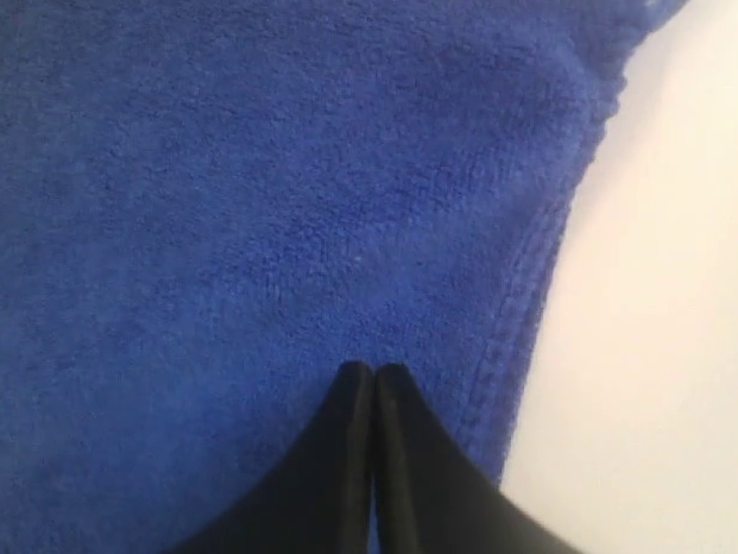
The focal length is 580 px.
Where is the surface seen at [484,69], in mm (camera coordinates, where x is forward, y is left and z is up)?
(118, -24, 42)

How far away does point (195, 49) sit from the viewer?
134 mm

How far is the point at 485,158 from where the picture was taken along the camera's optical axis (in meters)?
0.118

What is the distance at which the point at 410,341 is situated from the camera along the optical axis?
122mm

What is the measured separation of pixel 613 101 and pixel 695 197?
0.025 m

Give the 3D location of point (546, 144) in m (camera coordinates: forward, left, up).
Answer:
(0.116, -0.035, 0.026)

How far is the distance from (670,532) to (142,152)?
0.455ft

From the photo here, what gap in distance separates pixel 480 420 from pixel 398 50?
79 mm

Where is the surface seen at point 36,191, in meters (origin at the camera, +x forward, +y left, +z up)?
(0.137, 0.077, 0.020)

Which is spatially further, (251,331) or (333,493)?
(251,331)

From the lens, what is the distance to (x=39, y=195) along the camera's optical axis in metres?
0.137

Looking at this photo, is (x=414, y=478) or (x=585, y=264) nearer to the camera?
(x=414, y=478)

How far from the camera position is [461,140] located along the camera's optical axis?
0.120 m

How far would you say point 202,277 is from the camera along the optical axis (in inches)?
5.09

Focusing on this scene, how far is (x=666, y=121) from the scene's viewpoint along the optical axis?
0.118 meters

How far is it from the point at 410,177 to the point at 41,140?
0.287 feet

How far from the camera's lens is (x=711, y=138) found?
0.117 meters

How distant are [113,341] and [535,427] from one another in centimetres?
9.4

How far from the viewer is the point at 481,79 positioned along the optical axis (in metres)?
0.119

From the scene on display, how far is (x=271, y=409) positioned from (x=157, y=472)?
0.030 metres
